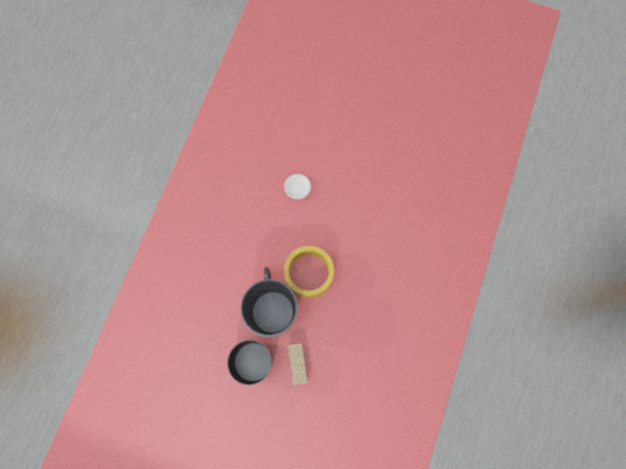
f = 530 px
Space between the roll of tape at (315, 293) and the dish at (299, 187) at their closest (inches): 4.1
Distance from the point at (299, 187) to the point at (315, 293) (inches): 9.0
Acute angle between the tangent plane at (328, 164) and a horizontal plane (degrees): 0
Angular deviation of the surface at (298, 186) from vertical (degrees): 89
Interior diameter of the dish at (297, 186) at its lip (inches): 1.9
